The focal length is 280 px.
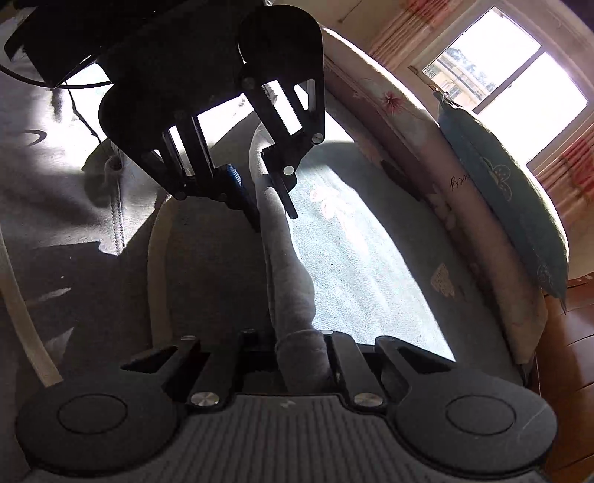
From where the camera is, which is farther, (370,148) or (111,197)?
(370,148)

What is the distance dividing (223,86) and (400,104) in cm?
79.8

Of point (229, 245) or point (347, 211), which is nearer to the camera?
point (229, 245)

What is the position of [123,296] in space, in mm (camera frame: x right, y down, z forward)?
(-102, 25, 148)

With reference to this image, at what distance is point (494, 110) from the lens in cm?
159.5

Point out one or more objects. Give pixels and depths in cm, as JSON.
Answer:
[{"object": "rolled floral quilt", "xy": [464, 193], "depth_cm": 64.0}, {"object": "bed", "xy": [356, 268], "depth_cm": 32.5}, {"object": "teal pillow", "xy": [509, 193], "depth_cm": 55.3}]

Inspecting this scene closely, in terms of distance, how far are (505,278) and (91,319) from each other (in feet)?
2.79

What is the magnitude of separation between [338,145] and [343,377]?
1.777ft

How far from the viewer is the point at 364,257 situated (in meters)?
0.35

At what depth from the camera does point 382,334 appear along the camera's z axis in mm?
285

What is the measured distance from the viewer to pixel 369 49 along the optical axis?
1921 millimetres

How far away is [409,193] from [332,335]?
672 mm

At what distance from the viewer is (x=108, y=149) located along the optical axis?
0.635ft

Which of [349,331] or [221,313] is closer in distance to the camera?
[221,313]

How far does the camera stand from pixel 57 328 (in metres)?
0.11

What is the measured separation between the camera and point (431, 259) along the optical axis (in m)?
0.50

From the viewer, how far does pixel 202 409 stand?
5.3 centimetres

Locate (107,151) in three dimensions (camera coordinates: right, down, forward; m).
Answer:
(-0.157, -0.090, 0.191)
